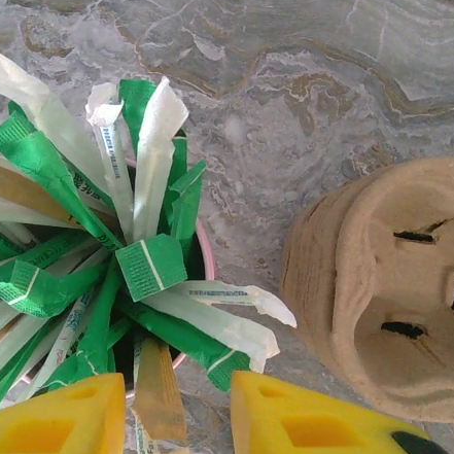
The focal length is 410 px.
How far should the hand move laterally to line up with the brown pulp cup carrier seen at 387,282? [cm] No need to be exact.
Around 11 centimetres right.
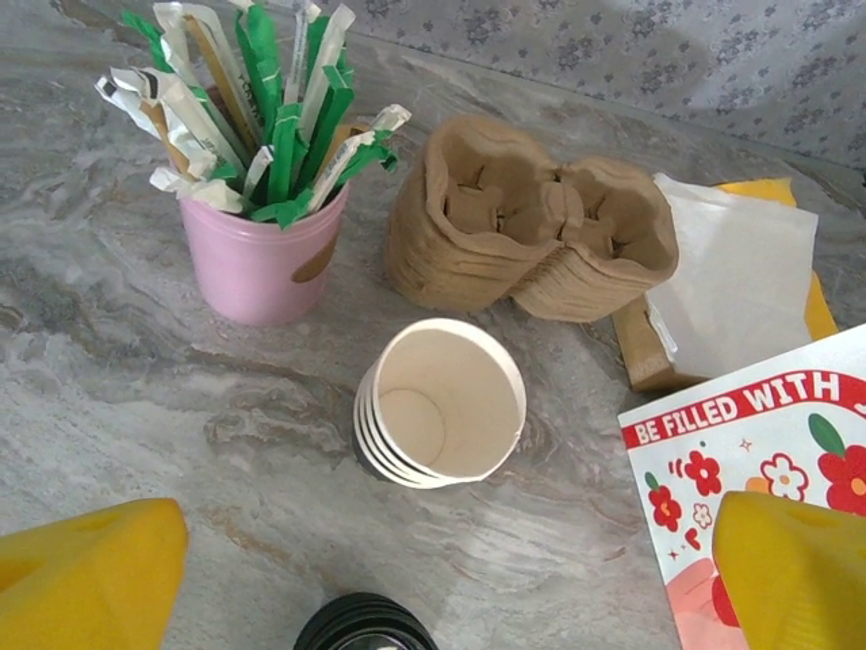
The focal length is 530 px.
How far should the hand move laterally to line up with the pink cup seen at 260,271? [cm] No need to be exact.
Around 12 centimetres left.
